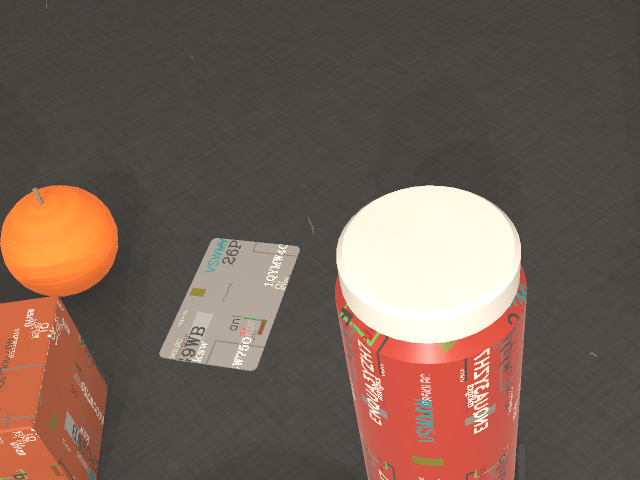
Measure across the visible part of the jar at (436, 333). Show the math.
Actual span ≈ 5.9 cm
Endpoints: (341, 333), (523, 333)
Apparent span = 523 - 341 = 182 px
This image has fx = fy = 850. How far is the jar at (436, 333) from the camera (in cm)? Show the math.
Depth = focal length * actual span / apparent span = 850 * 5.9 / 182 = 27.6 cm
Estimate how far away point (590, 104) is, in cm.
53.5
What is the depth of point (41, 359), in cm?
35.3
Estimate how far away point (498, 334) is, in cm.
26.1
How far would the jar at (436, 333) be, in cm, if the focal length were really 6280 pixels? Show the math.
Depth = focal length * actual span / apparent span = 6280 * 5.9 / 182 = 203.6 cm
